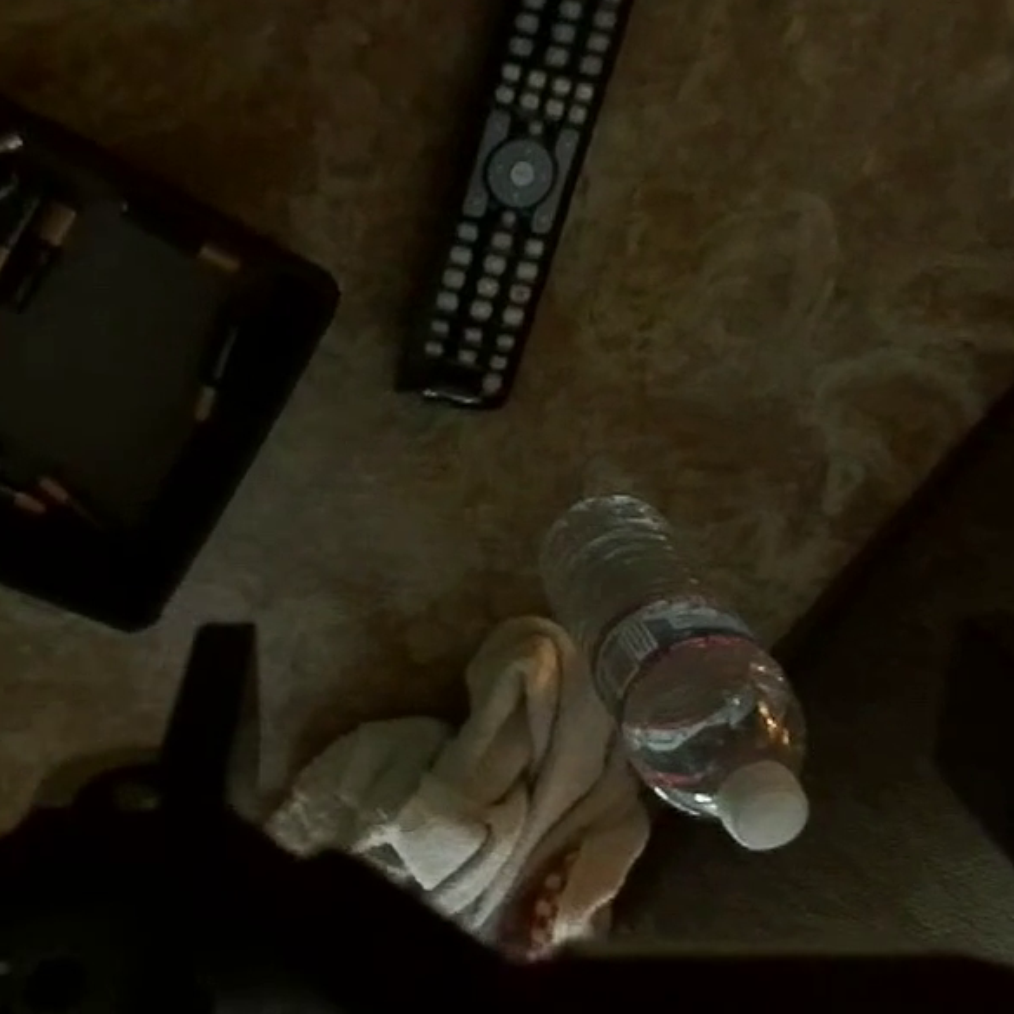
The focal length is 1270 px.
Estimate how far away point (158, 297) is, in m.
0.509
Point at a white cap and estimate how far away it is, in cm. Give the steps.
Location: (764, 797)
Opposite edges: (724, 825), (801, 786)
Size in the image = sqrt((801 - 724)**2 + (825 - 786)**2) = 86 px
Actual size ~ 2.8 cm
Distance from the camera = focal length * actual size / size in the image = 1270 * 2.8 / 86 = 41.3 cm
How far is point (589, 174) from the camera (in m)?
0.519
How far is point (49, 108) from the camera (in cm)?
48.2
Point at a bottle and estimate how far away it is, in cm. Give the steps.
Location: (695, 690)
Opposite edges: (609, 711), (752, 636)
Size in the image = sqrt((752 - 609)**2 + (711 - 636)**2) = 161 px
Actual size ~ 5.9 cm
Distance from the camera = focal length * actual size / size in the image = 1270 * 5.9 / 161 = 46.5 cm
